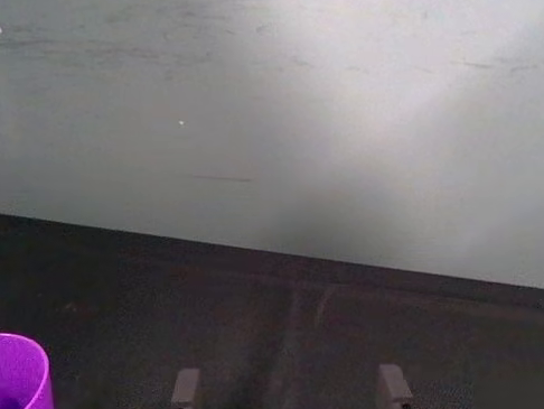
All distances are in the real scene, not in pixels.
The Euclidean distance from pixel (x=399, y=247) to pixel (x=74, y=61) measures 603 mm.
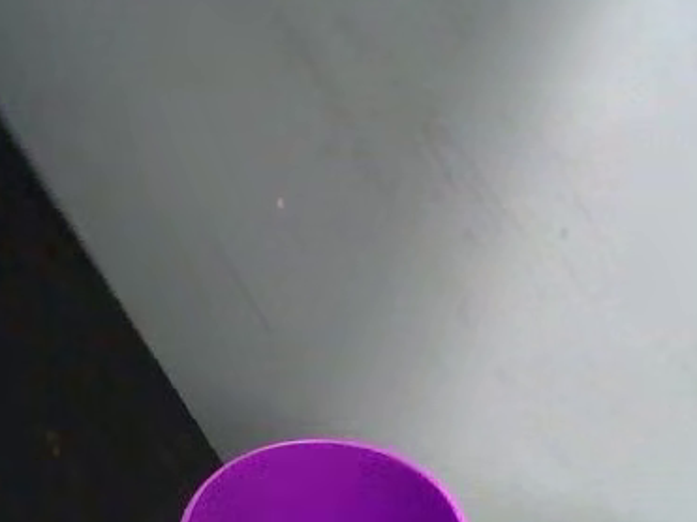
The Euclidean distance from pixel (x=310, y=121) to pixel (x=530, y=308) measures 278 mm.
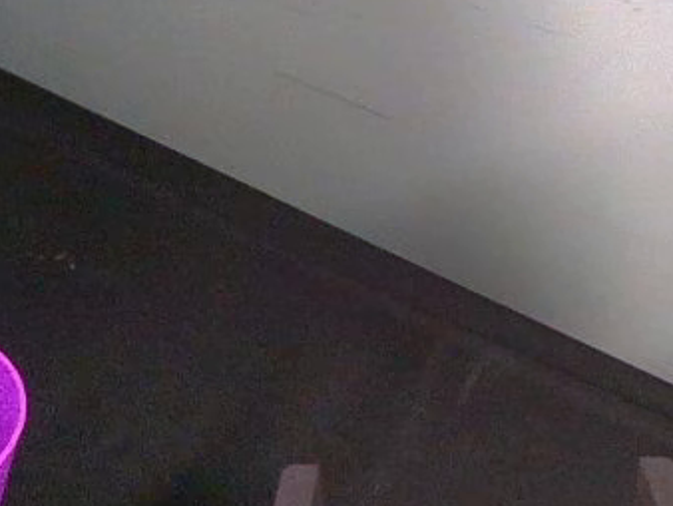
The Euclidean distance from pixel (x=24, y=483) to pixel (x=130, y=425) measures 40 mm.
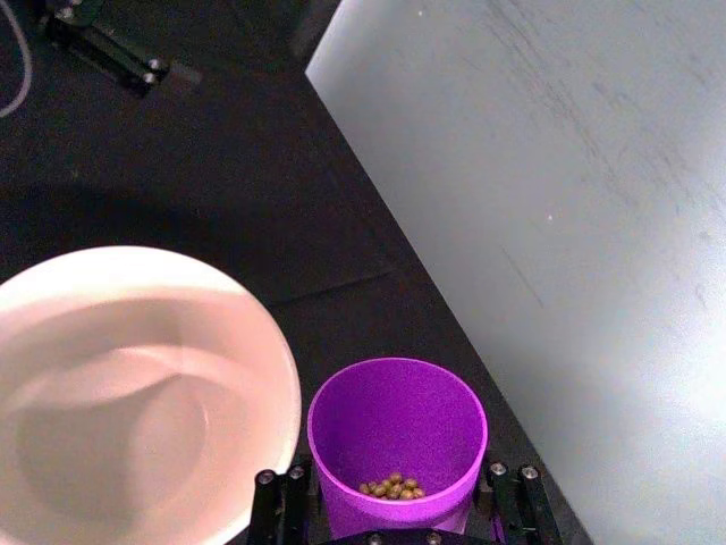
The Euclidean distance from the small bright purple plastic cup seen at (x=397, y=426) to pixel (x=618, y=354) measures 590 mm.
